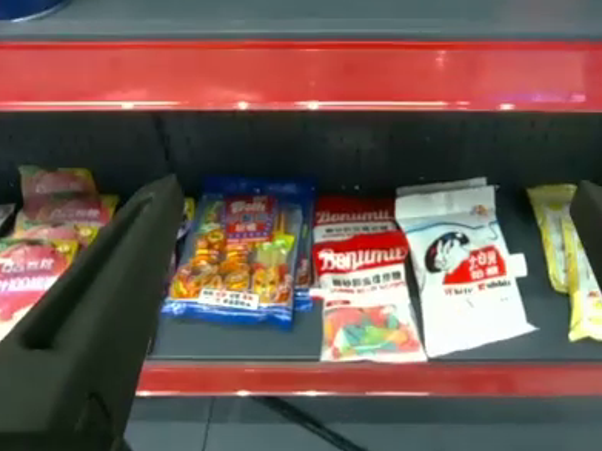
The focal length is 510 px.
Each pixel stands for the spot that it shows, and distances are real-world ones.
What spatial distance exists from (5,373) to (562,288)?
67.4cm

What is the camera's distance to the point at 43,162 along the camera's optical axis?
78.5 cm

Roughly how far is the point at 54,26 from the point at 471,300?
0.504 m

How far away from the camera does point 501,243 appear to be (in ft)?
2.070

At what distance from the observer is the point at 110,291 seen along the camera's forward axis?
0.092m

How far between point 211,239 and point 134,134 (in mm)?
196

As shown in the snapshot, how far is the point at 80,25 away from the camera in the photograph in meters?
0.314

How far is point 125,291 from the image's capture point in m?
0.096

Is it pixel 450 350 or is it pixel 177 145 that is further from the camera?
pixel 177 145

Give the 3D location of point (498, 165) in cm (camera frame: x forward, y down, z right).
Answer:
(72.0, -8.7, 28.9)

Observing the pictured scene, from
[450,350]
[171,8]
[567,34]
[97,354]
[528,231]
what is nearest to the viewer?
[97,354]

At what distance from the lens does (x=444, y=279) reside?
24.14 inches

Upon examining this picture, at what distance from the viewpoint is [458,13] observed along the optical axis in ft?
0.987

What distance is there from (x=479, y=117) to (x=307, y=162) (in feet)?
0.819

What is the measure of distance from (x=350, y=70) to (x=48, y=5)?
0.642 feet

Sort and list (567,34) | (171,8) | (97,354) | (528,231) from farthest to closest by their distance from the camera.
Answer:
1. (528,231)
2. (171,8)
3. (567,34)
4. (97,354)

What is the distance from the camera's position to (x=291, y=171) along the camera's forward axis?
2.471 ft

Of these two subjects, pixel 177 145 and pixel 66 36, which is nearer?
pixel 66 36

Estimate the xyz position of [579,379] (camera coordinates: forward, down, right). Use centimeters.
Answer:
(58.2, 18.6, 33.5)

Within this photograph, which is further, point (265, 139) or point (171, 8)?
point (265, 139)

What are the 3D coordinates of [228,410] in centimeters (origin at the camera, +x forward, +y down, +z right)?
(96.1, 34.8, -13.4)

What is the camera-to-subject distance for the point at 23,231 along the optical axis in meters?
0.738

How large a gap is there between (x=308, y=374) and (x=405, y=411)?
42.8cm
